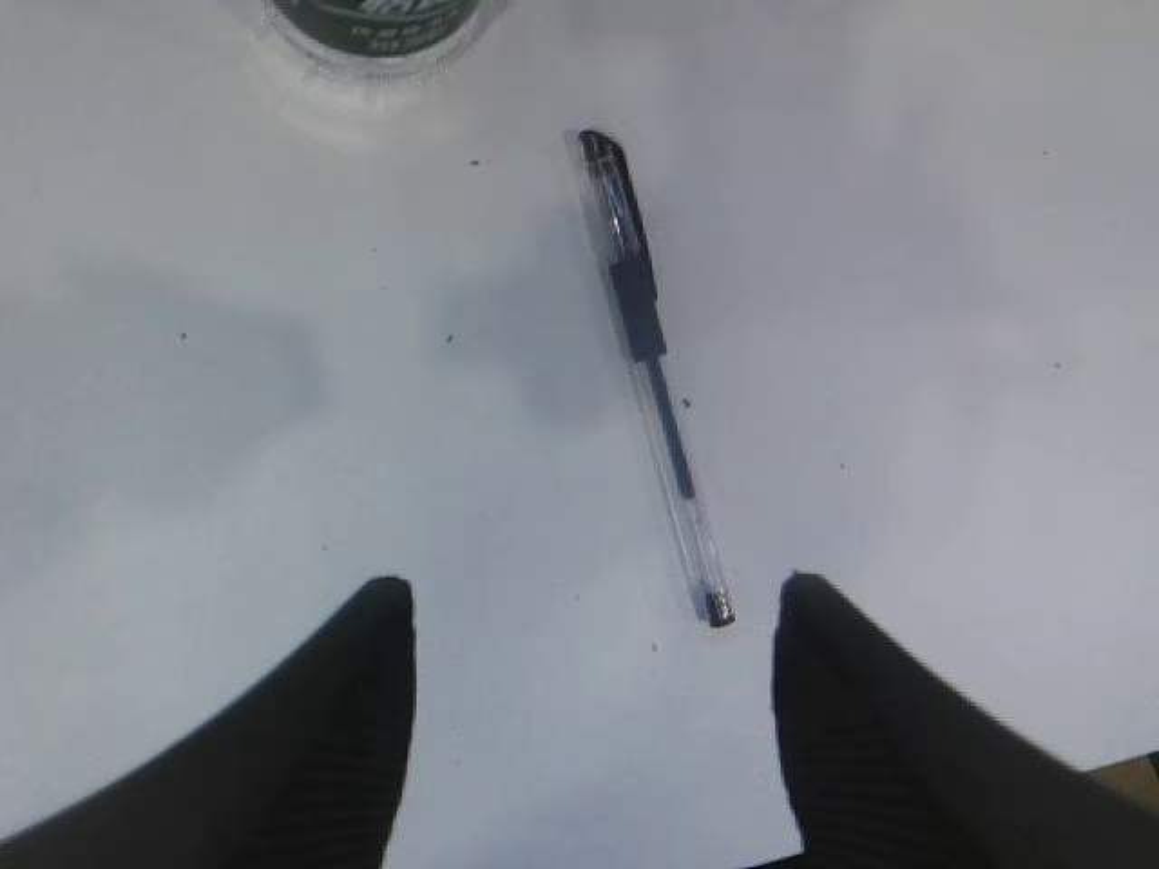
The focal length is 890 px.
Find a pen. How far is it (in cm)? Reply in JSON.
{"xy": [622, 225], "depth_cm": 26.3}
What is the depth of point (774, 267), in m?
0.28
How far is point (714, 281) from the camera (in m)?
0.28
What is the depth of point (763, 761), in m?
0.28
